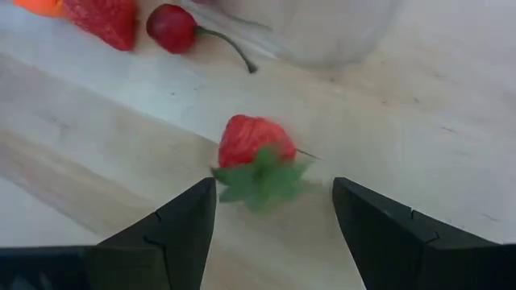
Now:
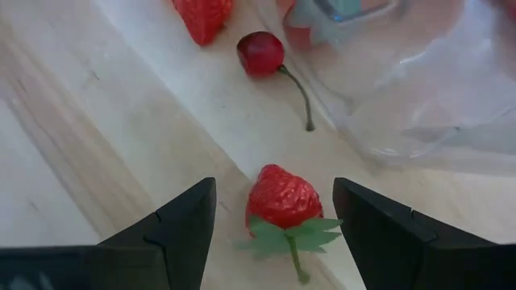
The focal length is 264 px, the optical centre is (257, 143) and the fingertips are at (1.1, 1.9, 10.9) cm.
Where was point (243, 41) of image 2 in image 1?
[149, 25]
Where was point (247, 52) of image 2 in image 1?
[155, 33]
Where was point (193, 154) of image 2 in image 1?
[168, 147]
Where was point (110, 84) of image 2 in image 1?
[77, 125]
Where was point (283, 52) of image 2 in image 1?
[189, 14]
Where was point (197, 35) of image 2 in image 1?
[117, 43]
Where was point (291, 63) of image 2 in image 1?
[205, 18]
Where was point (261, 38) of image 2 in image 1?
[160, 12]
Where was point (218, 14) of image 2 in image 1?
[118, 12]
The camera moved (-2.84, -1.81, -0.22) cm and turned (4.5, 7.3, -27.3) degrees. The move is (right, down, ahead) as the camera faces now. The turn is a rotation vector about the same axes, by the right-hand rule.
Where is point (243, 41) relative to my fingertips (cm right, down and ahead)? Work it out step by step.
In image 1: (149, 25)
Lens distortion: small
With the camera's turn undone = (149, 25) rotated by (-4.5, -7.3, 27.3) degrees = (178, 0)
Shift in x = 178 - 243 = -65 px
Pixels from centre = 178 - 257 = -79 px
Depth = (focal length * move right - pixels from centre * move ahead) / shift = (264 * (-2.84) - (-79) * (-0.22)) / (-65) = (-749.76 - 17.38) / (-65) = -767.14 / (-65) = 11.8 cm
Right of the camera = (x - centre x) * depth / focal length = (243 - 257) * 11.8 / 264 = -0.6 cm
Down from the camera = (y - centre y) * depth / focal length = (41 - 143) * 11.8 / 264 = -4.6 cm
Offset = (right, down, depth) - fingertips = (-0.6, -4.6, 11.8) - (1.1, 1.9, 10.9) = (-1.7, -6.5, 0.9) cm
Would closing now pinch that exact spot? no
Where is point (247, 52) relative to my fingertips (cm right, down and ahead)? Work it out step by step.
In image 1: (155, 33)
Lens distortion: small
With the camera's turn undone = (155, 33) rotated by (-4.5, -7.3, 27.3) degrees = (179, 10)
Shift in x = 179 - 247 = -68 px
Pixels from centre = 179 - 257 = -78 px
Depth = (focal length * move right - pixels from centre * move ahead) / shift = (264 * (-2.84) - (-78) * (-0.22)) / (-68) = (-749.76 - 17.16) / (-68) = -766.92 / (-68) = 11.3 cm
Right of the camera = (x - centre x) * depth / focal length = (247 - 257) * 11.3 / 264 = -0.4 cm
Down from the camera = (y - centre y) * depth / focal length = (52 - 143) * 11.3 / 264 = -3.9 cm
Offset = (right, down, depth) - fingertips = (-0.4, -3.9, 11.3) - (1.1, 1.9, 10.9) = (-1.5, -5.8, 0.4) cm
Would closing now pinch that exact spot? no
